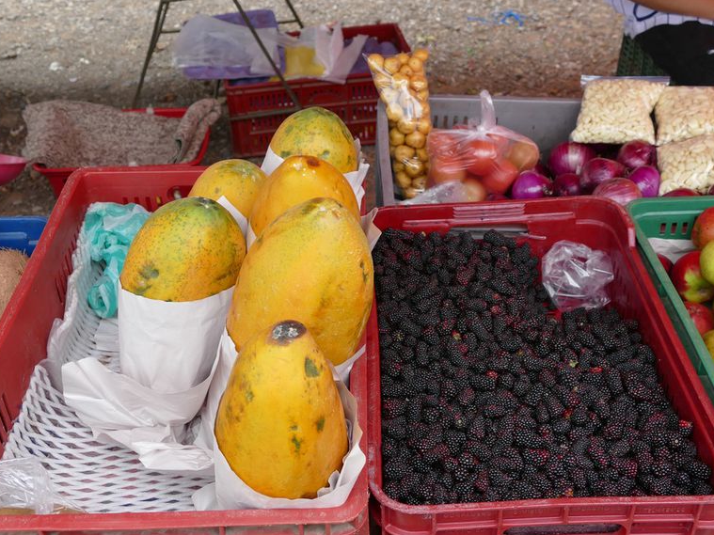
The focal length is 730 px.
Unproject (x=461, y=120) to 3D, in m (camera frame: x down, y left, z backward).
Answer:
(-0.61, -0.43, -3.01)

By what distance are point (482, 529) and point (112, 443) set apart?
78 cm

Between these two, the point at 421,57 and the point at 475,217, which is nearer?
the point at 475,217

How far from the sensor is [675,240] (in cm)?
231

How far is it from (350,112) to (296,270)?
2929 mm

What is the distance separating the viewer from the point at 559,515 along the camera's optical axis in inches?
54.3

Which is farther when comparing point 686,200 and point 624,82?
point 624,82

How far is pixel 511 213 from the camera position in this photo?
2.23 m

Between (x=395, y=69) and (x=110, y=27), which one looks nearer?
(x=395, y=69)

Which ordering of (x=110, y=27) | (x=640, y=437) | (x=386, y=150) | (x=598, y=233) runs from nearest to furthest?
(x=640, y=437) < (x=598, y=233) < (x=386, y=150) < (x=110, y=27)

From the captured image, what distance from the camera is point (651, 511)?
138 centimetres

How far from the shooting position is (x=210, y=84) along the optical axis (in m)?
4.99

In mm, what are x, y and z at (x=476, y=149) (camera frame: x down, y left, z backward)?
(-441, -448, -2722)

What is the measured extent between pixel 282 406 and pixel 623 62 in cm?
320

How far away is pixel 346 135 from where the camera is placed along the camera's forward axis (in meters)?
1.81

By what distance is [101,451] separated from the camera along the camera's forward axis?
154 centimetres

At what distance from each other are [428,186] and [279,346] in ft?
5.95

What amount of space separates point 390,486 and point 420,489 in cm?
6

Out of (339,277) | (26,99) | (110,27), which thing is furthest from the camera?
(110,27)

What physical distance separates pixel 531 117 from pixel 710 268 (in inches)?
47.2

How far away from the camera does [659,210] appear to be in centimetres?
227

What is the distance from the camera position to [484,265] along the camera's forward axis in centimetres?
207

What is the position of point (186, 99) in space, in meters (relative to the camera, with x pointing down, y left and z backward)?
(-1.11, 1.13, -4.85)
